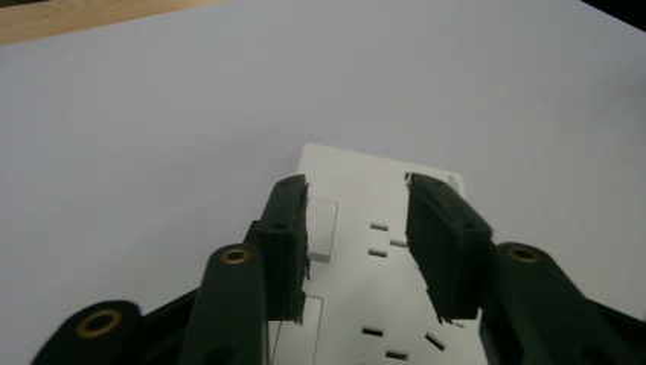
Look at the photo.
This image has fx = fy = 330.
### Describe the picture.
A dark two-fingered gripper is held over a white panel with socket slots and switches, on a plain pale surface.

### Which lies at the greater depth: the power strip at pixel (381, 198) or point (294, 60)?
point (294, 60)

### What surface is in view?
A plain, pale grey-white surface

### depth check: point (134, 172) vs the rocker switch at pixel (322, 230), which is farther
point (134, 172)

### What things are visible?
Two dark gripper fingers, a white socket panel with switches, a pale surface and a strip of light wood at the edge.

